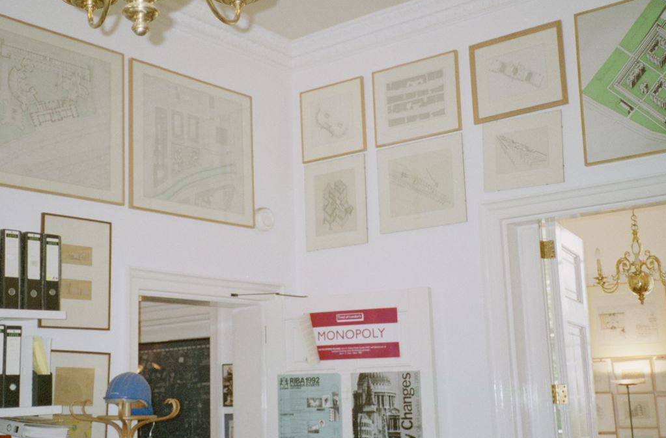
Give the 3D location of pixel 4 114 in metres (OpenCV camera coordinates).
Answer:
(-1.51, -0.48, 3.88)

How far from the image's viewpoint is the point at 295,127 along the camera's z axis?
17.9 feet

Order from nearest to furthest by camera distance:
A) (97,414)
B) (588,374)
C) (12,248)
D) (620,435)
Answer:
(12,248) → (97,414) → (588,374) → (620,435)

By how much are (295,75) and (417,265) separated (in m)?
1.56

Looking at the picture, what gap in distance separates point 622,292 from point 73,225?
21.4 feet

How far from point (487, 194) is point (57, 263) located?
2280 millimetres

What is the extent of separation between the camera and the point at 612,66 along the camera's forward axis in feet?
14.2

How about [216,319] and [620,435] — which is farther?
[620,435]

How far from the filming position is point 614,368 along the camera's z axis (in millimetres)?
8802

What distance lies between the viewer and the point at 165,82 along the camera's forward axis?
15.4ft

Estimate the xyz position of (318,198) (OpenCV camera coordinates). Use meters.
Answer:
(-0.09, -0.13, 5.27)

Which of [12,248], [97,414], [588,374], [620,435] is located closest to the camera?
[12,248]

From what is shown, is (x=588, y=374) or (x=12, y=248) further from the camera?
(x=588, y=374)

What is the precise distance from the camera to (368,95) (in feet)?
16.9

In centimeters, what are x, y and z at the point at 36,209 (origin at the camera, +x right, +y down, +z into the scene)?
(-137, -5, 393)

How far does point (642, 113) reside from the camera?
4.20 metres

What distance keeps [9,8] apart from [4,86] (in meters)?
0.39

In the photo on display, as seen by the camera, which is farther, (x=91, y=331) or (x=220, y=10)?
(x=220, y=10)

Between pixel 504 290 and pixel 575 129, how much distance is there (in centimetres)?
90

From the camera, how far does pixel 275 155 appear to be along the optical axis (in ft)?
17.4

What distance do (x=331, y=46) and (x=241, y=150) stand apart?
2.91 ft

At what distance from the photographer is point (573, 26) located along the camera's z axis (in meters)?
4.46

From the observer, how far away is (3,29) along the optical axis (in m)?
3.93
